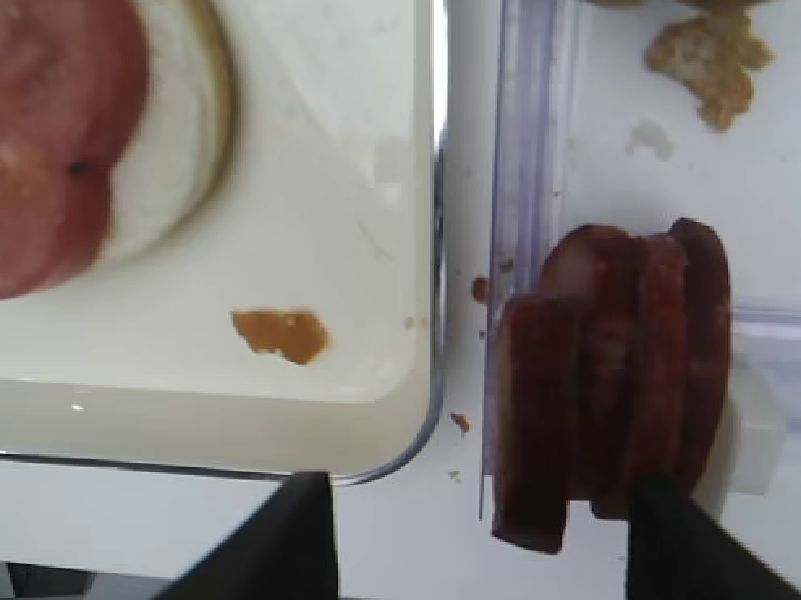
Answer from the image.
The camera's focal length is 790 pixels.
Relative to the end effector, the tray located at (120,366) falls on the left.
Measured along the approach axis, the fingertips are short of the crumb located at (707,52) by 9 cm.
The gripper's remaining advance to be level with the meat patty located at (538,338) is 3 cm.
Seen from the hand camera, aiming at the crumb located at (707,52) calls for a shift up.
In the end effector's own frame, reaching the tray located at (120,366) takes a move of 10 cm left, 2 cm down and 10 cm forward.
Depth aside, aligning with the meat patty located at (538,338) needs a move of 1 cm right and 2 cm up.
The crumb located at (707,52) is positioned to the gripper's right.
